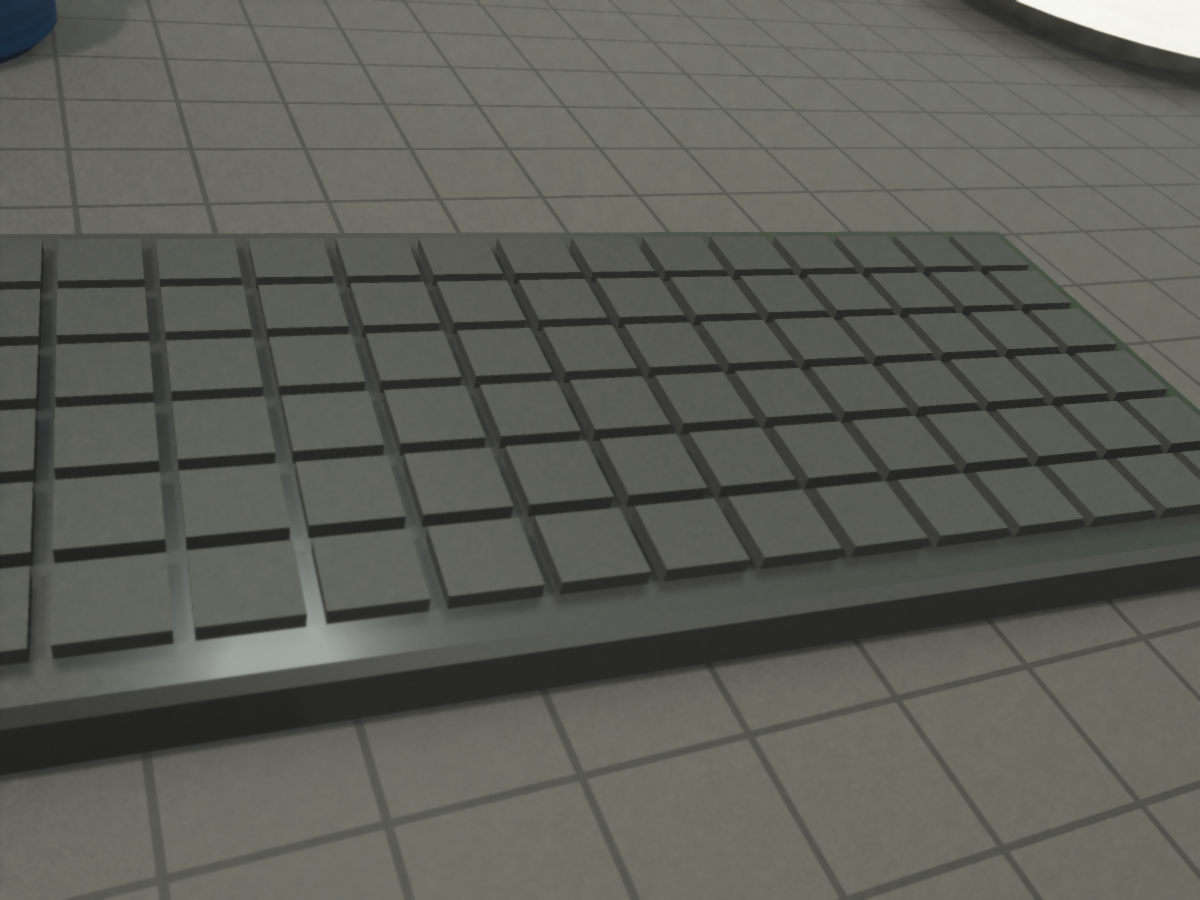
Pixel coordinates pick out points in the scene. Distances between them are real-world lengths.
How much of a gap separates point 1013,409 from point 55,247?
0.690 feet

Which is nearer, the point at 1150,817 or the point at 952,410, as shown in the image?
the point at 1150,817

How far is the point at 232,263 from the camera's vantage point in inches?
9.46

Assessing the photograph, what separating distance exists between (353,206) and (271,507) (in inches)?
5.47

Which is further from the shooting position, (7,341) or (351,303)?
(351,303)

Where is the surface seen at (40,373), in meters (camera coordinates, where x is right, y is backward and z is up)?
(-0.102, -0.206, 0.014)

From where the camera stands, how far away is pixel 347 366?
220 millimetres

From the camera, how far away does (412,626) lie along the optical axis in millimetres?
176

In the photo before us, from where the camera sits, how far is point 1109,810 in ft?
0.629

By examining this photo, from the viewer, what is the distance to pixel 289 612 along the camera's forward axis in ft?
0.559

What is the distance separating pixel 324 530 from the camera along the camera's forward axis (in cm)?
18.7

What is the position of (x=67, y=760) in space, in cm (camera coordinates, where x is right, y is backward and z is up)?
(-7.5, -16.0, -4.4)

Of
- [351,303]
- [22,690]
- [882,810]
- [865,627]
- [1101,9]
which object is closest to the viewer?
[22,690]

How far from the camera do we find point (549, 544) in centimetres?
19.2

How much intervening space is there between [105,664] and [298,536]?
0.121 ft

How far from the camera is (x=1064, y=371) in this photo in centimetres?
27.1

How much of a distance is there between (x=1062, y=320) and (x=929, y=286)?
0.035m
